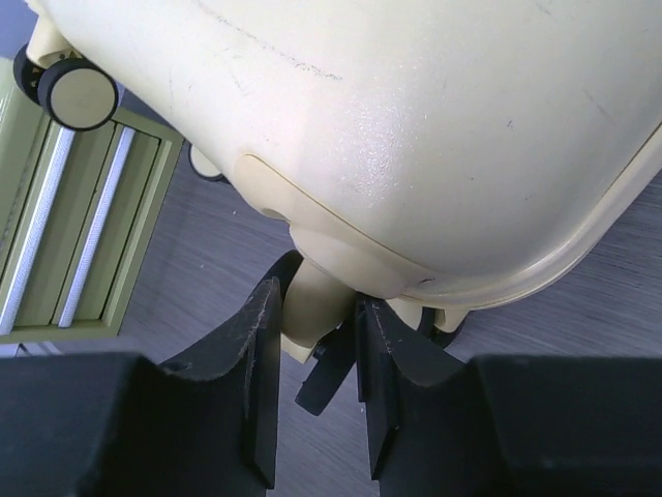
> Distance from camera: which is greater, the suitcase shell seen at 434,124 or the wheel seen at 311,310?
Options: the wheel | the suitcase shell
the wheel
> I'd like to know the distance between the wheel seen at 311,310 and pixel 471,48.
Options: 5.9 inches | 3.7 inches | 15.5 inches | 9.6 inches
3.7 inches
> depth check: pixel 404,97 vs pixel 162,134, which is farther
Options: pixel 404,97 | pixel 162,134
pixel 162,134
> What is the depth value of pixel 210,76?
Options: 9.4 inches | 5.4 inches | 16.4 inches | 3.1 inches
5.4 inches
